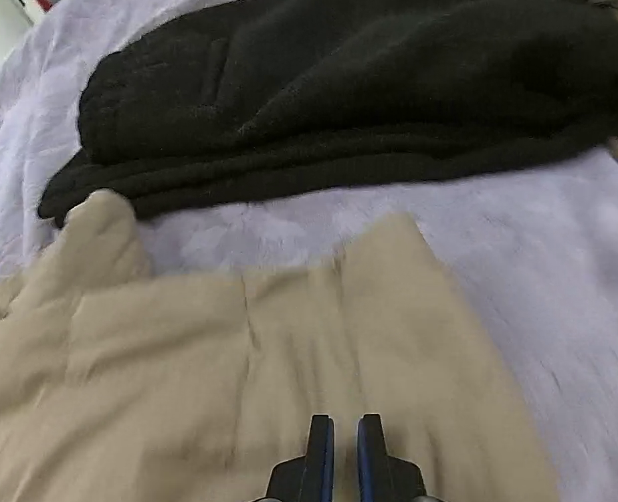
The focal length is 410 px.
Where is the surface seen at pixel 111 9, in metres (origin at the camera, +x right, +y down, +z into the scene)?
(-0.399, -0.507, 0.661)

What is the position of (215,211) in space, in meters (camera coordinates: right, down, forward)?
(-0.068, -0.030, 0.295)

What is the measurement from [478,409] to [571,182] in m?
0.173

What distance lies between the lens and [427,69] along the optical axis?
24.3cm

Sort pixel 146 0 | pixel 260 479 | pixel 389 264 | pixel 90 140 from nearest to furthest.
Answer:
pixel 260 479 → pixel 389 264 → pixel 90 140 → pixel 146 0

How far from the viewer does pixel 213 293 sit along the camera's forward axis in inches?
7.49

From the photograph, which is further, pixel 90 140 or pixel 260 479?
pixel 90 140

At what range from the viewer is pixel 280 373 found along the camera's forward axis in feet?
0.517

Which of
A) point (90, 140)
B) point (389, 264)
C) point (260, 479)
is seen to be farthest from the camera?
point (90, 140)

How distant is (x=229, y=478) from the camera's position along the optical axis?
5.05 inches

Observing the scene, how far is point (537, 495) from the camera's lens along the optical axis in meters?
0.100

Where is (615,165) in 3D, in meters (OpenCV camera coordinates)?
(0.192, -0.065, 0.207)

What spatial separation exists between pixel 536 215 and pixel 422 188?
0.246ft

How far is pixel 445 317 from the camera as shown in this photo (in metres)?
0.154

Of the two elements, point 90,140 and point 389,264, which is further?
point 90,140

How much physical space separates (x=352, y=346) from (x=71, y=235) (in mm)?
182

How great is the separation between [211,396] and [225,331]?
0.033 m

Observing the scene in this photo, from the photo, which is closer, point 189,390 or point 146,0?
point 189,390

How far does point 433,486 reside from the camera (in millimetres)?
110

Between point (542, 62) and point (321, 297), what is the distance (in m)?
0.205

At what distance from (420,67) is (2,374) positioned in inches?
12.02

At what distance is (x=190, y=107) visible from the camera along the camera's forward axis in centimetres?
31.6

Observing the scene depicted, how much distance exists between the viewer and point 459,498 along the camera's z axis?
10.5 centimetres
